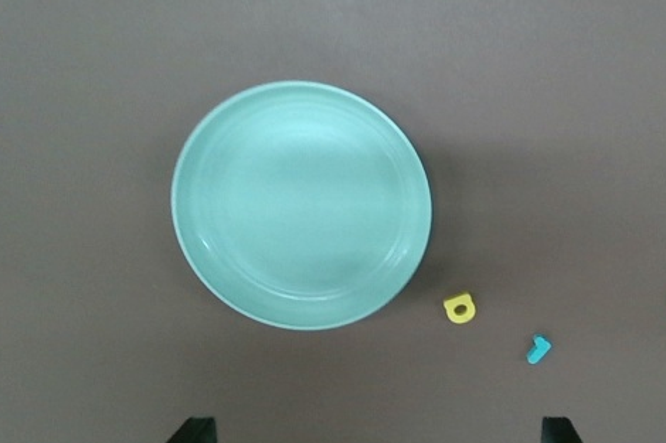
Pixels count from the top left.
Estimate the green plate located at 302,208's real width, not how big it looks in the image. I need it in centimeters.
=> 19.8 cm.
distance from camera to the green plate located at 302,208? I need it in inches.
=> 17.5 in.
